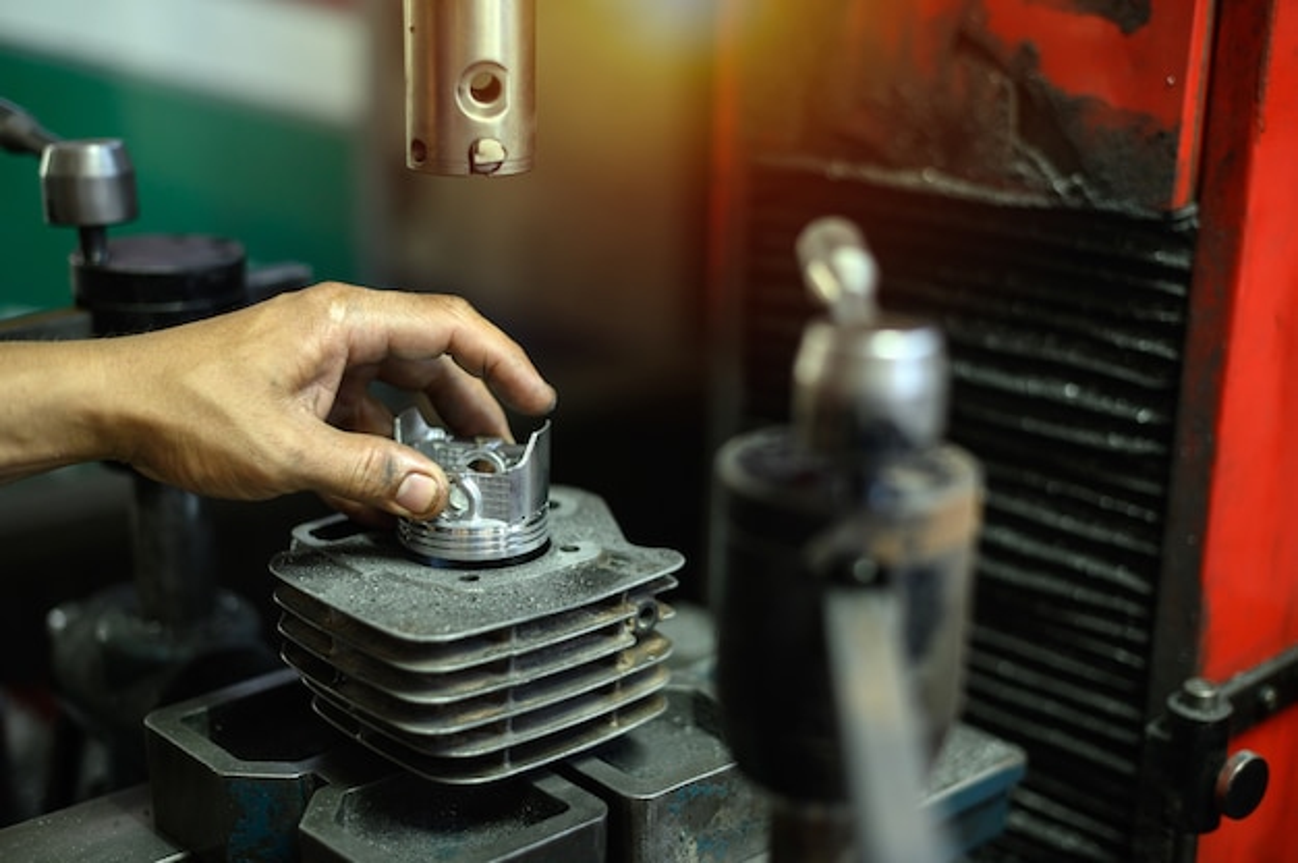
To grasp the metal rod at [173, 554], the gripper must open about 3.6 cm.
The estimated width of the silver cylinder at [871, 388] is 4.5 cm.
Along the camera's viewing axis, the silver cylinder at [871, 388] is 65.9 cm out.
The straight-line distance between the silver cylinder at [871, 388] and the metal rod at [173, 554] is 45.7 cm.
